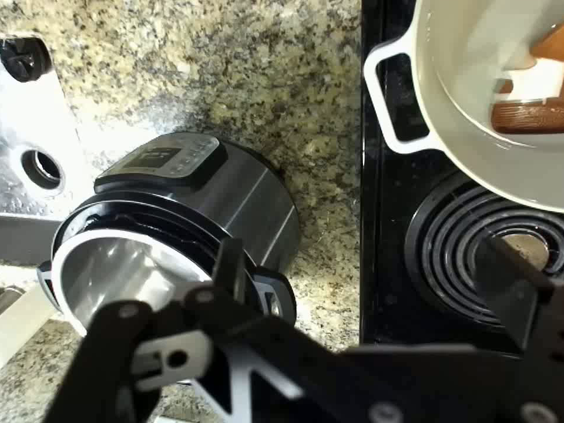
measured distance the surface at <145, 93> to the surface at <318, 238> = 0.290 meters
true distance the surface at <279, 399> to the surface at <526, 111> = 0.362 meters
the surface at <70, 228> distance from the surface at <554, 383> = 0.417 meters
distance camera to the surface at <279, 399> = 0.087 meters
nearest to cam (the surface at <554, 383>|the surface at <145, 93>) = the surface at <554, 383>
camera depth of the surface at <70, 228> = 0.410 meters
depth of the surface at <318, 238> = 0.585 meters
